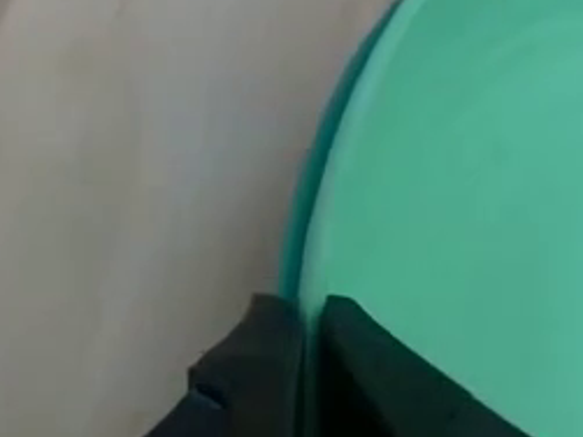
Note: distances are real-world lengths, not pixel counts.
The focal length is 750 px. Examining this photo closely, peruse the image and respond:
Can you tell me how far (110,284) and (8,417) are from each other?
35mm

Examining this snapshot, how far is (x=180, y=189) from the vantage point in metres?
0.180

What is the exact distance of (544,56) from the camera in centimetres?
16.1

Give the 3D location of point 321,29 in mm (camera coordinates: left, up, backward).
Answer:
(-8, 53, -213)

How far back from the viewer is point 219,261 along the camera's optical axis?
0.178 meters

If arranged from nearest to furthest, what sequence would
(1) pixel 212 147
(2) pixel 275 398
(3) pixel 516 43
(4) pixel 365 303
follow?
(2) pixel 275 398
(4) pixel 365 303
(3) pixel 516 43
(1) pixel 212 147

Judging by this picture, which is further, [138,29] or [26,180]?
[138,29]

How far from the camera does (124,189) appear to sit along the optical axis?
0.174m

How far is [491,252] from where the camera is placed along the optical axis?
0.153 m

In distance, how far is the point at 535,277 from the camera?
158 millimetres

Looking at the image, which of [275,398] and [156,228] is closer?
[275,398]

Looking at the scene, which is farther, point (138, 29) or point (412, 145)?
point (138, 29)

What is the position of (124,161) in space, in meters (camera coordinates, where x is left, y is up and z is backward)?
(0.040, 0.014, -0.176)

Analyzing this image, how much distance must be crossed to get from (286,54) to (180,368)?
3.55 inches

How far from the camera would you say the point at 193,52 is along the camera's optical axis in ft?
0.635

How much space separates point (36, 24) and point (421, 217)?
10.4cm

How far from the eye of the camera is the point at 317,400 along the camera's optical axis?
9.3cm

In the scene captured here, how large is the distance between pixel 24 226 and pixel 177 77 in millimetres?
56

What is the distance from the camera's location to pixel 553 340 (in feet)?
0.517

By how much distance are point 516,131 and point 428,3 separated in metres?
0.035

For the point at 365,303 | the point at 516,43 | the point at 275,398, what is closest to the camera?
the point at 275,398

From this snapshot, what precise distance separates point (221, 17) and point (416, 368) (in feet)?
0.462

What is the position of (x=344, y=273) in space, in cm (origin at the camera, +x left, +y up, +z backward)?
(-0.9, -0.9, -13.4)
